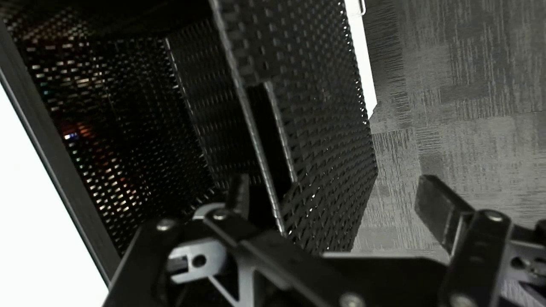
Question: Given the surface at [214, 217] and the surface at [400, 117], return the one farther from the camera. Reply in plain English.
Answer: The surface at [400, 117] sits farther back.

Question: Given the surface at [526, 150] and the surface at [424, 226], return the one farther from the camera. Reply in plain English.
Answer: The surface at [424, 226] sits farther back.

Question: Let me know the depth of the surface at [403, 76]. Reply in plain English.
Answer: Close to 1.29 m.

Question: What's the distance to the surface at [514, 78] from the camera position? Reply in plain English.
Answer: Estimated at 1.14 m.

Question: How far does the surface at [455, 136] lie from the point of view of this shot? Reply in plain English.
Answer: Depth: 1.30 m.

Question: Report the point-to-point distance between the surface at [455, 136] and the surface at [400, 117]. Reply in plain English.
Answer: I get 0.23 m.

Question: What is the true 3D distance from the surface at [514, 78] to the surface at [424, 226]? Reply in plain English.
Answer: The distance is about 0.73 m.

